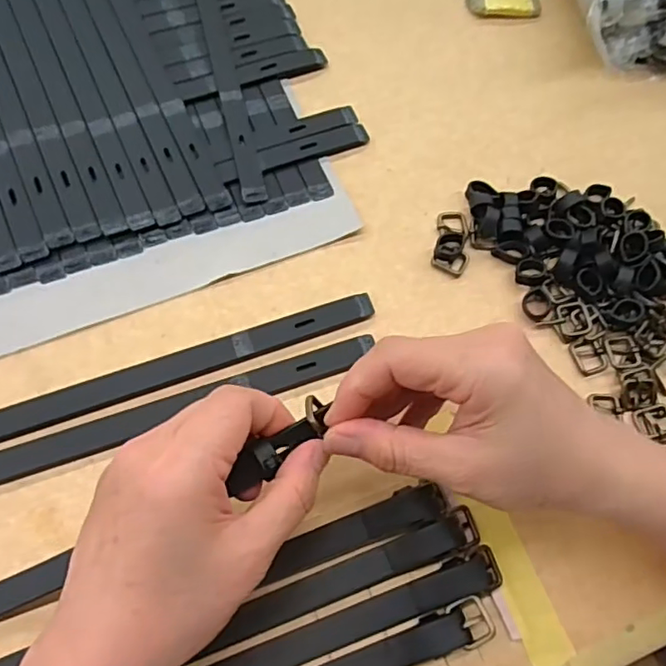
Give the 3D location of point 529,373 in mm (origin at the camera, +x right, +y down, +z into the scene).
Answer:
(83, 17, 240)

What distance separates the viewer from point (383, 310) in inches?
14.21

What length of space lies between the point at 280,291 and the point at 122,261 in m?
0.099

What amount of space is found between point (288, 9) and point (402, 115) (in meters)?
0.126

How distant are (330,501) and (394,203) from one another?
0.655ft

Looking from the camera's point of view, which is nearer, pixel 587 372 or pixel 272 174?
pixel 587 372

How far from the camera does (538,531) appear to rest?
31.4 cm

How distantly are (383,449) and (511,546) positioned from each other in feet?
0.378

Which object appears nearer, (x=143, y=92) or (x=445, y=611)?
(x=445, y=611)

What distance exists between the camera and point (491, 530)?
31.0cm

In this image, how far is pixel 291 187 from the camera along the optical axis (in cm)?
39.0

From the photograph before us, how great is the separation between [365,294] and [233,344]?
0.284ft

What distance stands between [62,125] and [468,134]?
10.92 inches

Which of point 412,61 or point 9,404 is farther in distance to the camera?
point 412,61

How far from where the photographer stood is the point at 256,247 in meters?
0.372

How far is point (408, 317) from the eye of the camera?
360 millimetres

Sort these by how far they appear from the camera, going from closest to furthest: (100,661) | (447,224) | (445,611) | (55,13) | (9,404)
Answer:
(100,661), (445,611), (9,404), (447,224), (55,13)

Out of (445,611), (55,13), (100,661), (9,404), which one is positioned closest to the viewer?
(100,661)

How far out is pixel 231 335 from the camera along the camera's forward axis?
348 mm

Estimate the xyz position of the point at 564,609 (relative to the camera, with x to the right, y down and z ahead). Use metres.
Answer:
(0.122, 0.146, 0.298)

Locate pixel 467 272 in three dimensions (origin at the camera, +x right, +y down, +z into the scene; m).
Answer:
(0.089, -0.040, 0.376)

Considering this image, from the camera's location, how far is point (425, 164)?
1.332 ft

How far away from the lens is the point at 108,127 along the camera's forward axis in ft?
1.287
